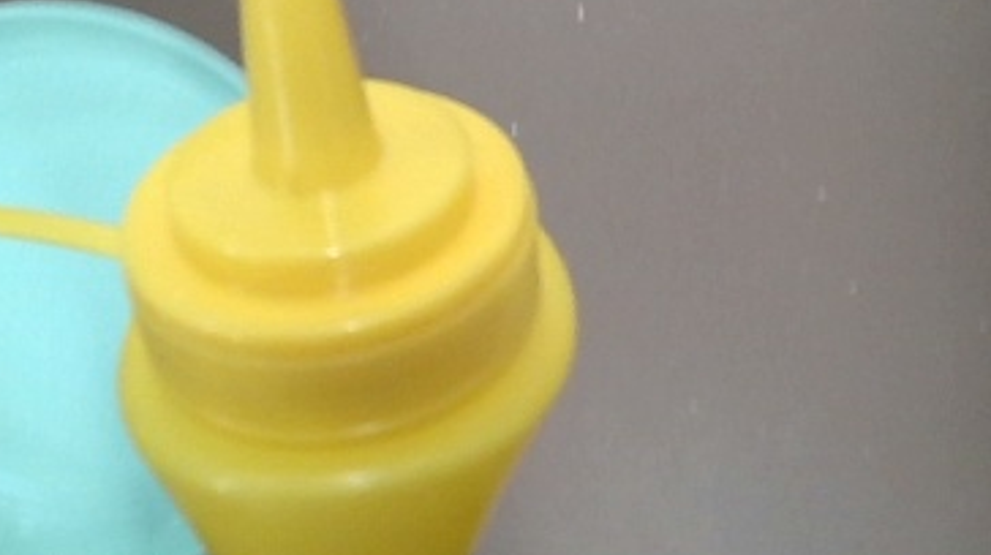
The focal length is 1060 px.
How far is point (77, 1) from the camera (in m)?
0.360
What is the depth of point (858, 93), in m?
0.371
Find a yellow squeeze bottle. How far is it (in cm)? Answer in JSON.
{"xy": [349, 352], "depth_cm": 8.3}
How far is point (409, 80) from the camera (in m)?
0.367
